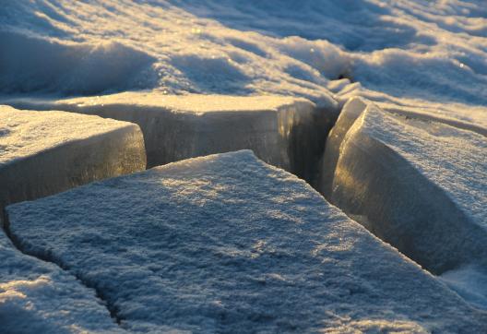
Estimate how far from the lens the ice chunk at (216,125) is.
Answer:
3.19 m.
